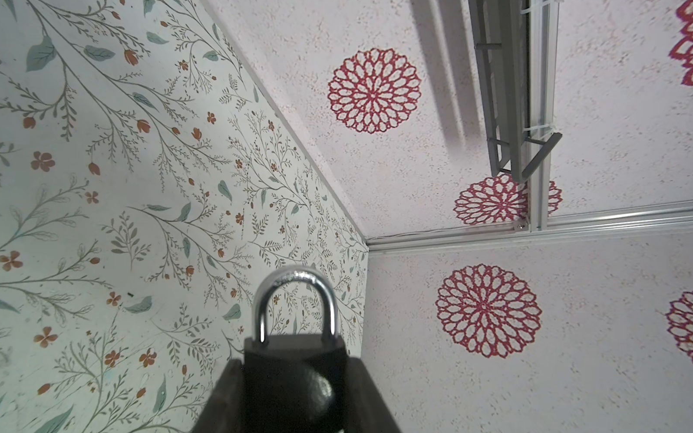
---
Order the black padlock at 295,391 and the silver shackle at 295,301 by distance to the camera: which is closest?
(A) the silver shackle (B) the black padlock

B

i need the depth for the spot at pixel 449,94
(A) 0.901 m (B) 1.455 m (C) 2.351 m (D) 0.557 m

D

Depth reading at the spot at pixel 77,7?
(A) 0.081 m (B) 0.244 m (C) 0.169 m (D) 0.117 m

B

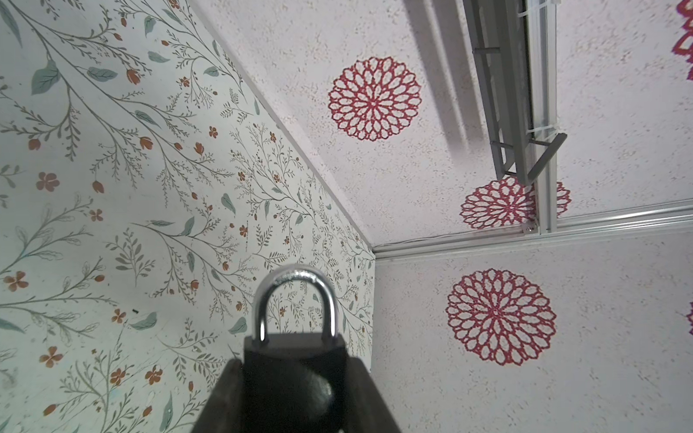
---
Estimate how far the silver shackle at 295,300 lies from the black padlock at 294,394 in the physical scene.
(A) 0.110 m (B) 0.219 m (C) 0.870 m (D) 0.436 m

D

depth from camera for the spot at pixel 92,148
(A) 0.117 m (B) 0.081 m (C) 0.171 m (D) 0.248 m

D

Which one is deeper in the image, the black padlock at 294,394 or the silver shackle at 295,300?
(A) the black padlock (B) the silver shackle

B

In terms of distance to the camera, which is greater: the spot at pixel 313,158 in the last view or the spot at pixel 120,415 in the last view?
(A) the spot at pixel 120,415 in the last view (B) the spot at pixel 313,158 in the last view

B

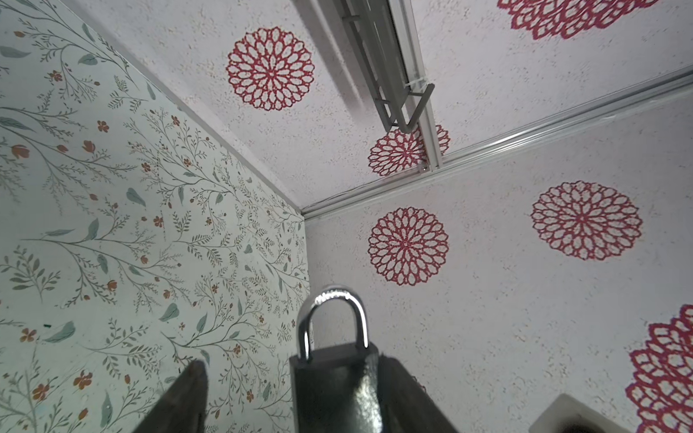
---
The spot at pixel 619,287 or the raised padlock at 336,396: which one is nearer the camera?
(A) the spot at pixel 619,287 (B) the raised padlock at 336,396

B

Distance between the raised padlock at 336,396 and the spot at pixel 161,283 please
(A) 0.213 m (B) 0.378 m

B

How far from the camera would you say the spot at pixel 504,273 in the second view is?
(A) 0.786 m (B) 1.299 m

A

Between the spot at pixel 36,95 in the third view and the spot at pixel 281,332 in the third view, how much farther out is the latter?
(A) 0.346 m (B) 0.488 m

A

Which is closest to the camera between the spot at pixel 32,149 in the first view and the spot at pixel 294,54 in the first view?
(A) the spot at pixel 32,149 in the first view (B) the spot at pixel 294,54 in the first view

A

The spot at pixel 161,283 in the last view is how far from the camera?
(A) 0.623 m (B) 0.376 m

B

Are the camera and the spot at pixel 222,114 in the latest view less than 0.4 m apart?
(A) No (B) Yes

A

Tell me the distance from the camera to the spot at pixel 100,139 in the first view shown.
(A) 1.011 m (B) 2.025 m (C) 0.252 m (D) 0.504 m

C

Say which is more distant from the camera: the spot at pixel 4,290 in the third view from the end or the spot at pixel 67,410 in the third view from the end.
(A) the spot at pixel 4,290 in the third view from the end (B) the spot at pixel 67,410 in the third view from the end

B

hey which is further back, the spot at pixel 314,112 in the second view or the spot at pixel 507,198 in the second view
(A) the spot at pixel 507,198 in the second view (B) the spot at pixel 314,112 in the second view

A

